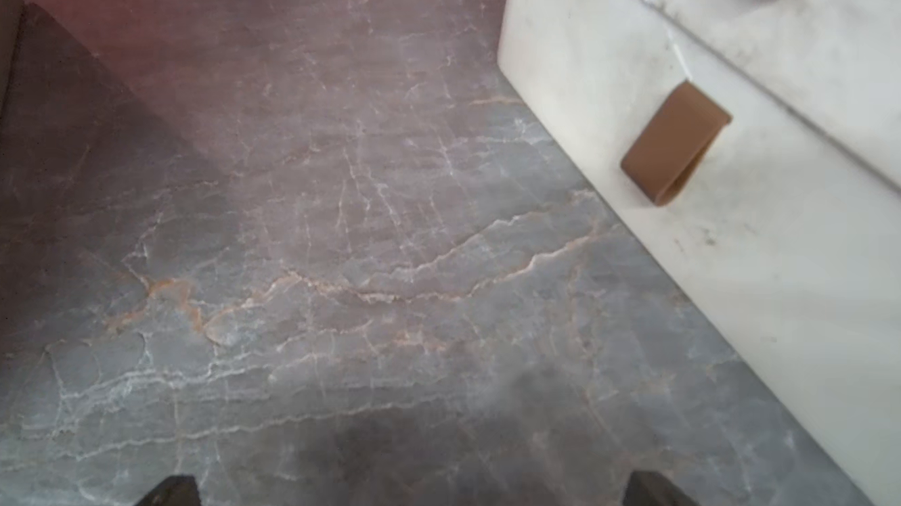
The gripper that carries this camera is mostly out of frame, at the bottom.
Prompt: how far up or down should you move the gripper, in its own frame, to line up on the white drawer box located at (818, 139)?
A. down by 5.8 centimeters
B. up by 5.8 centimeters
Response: B.

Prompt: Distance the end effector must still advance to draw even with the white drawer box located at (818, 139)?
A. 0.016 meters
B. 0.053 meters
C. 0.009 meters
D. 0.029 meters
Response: B.

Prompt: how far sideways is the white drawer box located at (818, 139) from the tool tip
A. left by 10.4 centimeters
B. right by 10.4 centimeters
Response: B.

